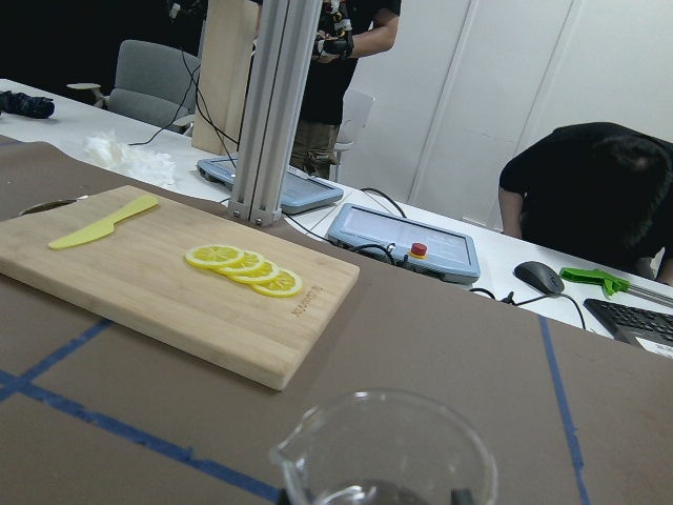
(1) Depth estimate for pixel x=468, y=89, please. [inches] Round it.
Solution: 91 inches.
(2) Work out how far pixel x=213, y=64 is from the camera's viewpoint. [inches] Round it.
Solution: 49 inches.
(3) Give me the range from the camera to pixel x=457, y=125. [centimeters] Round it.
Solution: 238 centimeters.
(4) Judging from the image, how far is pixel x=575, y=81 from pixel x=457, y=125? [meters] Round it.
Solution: 0.54 meters.
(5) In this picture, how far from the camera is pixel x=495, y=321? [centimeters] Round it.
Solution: 58 centimeters.
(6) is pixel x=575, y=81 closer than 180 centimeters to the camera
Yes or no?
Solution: No.
